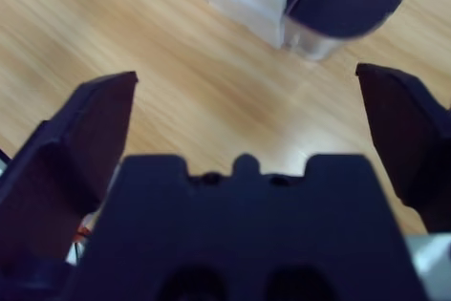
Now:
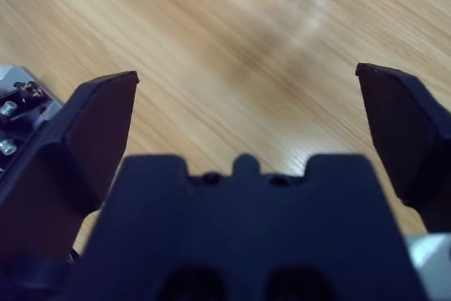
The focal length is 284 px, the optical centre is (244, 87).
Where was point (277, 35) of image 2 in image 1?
[278, 95]
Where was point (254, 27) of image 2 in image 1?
[259, 89]
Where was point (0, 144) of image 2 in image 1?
hidden
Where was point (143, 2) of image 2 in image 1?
[167, 70]
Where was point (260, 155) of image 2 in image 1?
hidden
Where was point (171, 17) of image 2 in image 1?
[191, 82]
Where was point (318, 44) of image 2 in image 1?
[311, 102]
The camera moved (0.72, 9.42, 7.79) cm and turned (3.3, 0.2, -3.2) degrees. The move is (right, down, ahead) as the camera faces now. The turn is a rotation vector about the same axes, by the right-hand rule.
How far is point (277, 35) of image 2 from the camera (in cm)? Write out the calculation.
Same point in image 1: (278, 95)
Lens distortion: small
With the camera's turn undone = (278, 95) rotated by (-3.3, -0.2, 3.2) degrees = (276, 113)
Parallax in y = 113 - 35 = 78 px
Pixels from centre = 113 - 87 = 26 px
Depth = (focal length · move down - pixels from centre · move ahead) / parallax = (284 · 9.42 - 26 · 7.79) / 78 = (2675.28 - 202.54) / 78 = 2472.74 / 78 = 31.7 cm
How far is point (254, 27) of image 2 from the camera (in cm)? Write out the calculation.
Same point in image 1: (259, 89)
Lens distortion: small
With the camera's turn undone = (259, 89) rotated by (-3.3, -0.2, 3.2) degrees = (257, 106)
Parallax in y = 106 - 27 = 79 px
Pixels from centre = 106 - 87 = 19 px
Depth = (focal length · move down - pixels from centre · move ahead) / parallax = (284 · 9.42 - 19 · 7.79) / 79 = (2675.28 - 148.01) / 79 = 2527.27 / 79 = 32.0 cm
